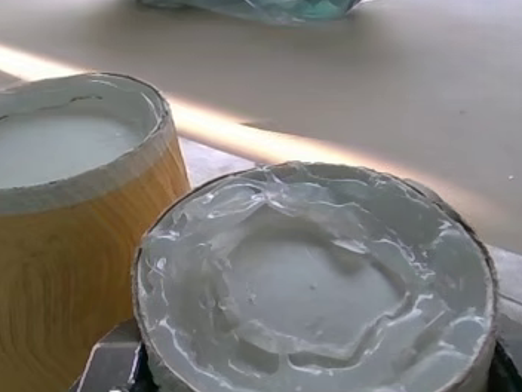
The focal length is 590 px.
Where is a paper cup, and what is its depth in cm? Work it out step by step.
Location: (315, 299)
Opposite edges: (159, 389), (484, 389)
Apparent span = 484 - 159 = 325 px
Actual span ≈ 3.9 cm
Distance from the camera = focal length × actual span / apparent span = 590 × 3.9 / 325 = 7.1 cm
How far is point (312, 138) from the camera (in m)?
0.270
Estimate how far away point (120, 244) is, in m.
0.114
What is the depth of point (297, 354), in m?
0.069
